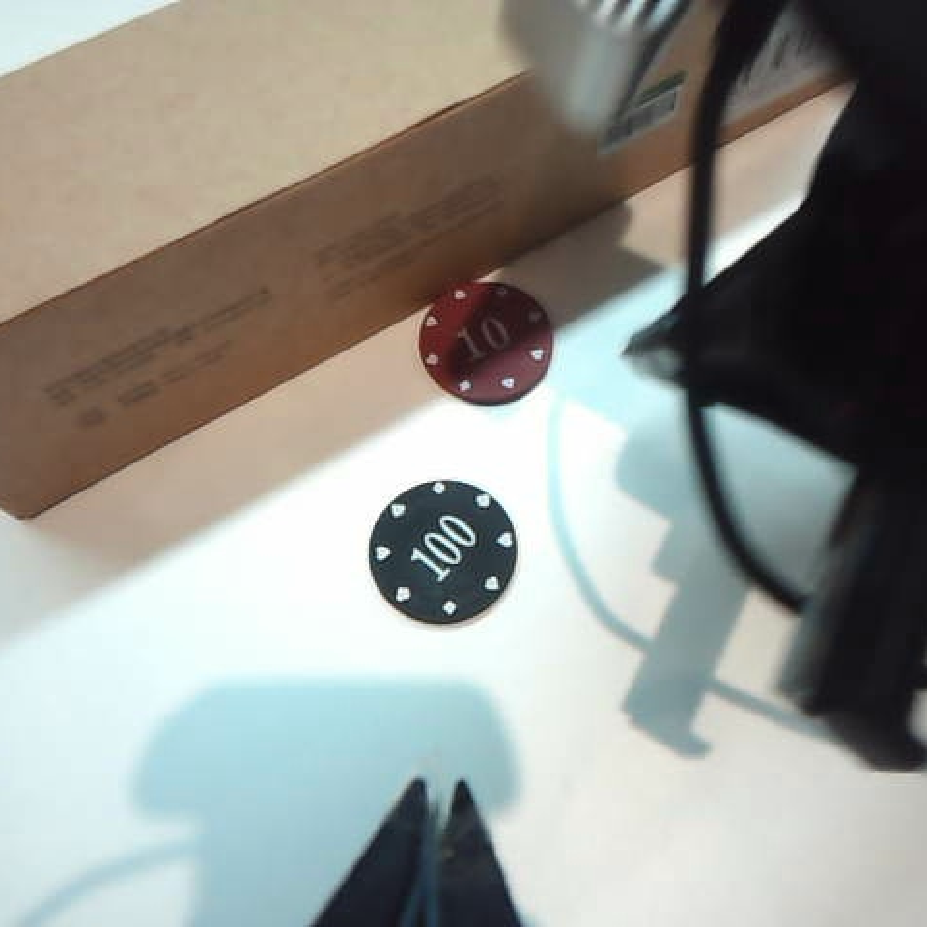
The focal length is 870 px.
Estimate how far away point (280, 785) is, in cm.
20.5
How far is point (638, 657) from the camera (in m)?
0.218
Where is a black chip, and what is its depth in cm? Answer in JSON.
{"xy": [443, 551], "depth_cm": 22.6}
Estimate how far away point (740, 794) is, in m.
0.207
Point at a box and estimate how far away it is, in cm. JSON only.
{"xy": [178, 194], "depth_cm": 18.6}
